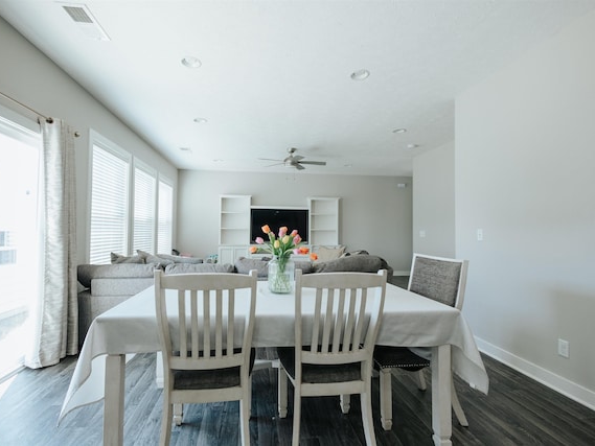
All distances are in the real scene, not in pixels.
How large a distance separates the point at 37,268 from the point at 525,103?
4.27m

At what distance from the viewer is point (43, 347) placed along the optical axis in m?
2.17

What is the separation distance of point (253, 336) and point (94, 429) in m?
1.17

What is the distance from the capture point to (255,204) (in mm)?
6989

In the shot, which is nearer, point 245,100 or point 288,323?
point 288,323

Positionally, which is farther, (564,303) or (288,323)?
(564,303)

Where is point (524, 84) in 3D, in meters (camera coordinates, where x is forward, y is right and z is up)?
(2.40, 1.88, 1.16)

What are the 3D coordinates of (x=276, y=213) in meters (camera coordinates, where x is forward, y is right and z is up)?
(6.87, -0.54, 0.24)

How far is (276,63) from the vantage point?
2.41 meters

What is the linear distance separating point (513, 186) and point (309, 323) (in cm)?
229

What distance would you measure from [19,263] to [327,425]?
8.86ft

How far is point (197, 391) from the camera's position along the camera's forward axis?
1268 millimetres

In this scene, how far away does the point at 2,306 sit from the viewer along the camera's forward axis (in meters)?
2.04

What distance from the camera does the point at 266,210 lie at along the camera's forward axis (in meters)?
6.86

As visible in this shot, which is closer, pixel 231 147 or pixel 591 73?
pixel 591 73

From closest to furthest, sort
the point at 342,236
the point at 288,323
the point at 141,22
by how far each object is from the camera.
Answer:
the point at 288,323 < the point at 141,22 < the point at 342,236

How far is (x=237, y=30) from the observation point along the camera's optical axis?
2.00 m

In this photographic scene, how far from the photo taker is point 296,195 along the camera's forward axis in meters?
7.16

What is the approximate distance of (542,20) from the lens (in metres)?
2.01

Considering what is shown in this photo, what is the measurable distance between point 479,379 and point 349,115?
3031mm

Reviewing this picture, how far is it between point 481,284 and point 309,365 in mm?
2229

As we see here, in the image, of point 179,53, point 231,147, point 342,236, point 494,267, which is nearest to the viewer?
point 179,53

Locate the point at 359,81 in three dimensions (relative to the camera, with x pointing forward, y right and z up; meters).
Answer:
(2.75, 0.60, 1.39)
